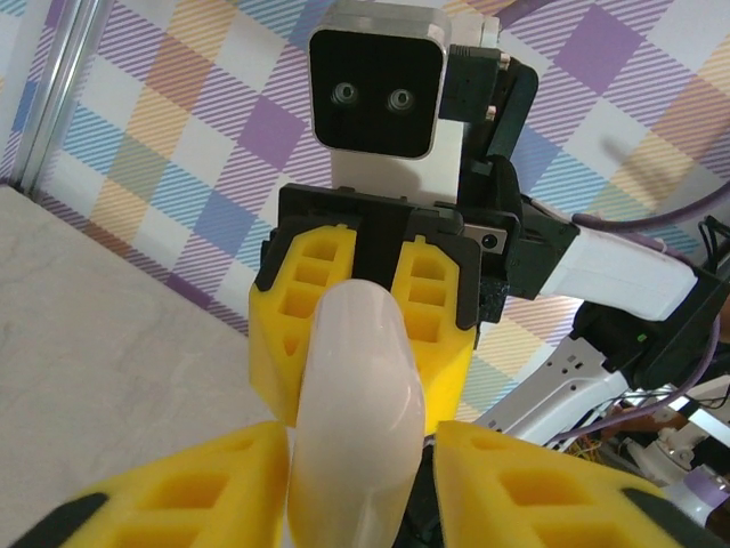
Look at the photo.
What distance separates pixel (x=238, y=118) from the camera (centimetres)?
Approximately 72.6 cm.
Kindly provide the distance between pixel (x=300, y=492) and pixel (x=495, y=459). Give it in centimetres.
Estimated: 3.5 cm.
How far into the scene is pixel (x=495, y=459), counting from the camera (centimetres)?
Roughly 7.1 cm from the viewpoint.
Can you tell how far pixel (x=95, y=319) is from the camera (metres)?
The depth is 0.586 m.
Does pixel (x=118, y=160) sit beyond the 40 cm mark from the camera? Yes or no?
yes
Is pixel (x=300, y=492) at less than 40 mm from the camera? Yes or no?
no
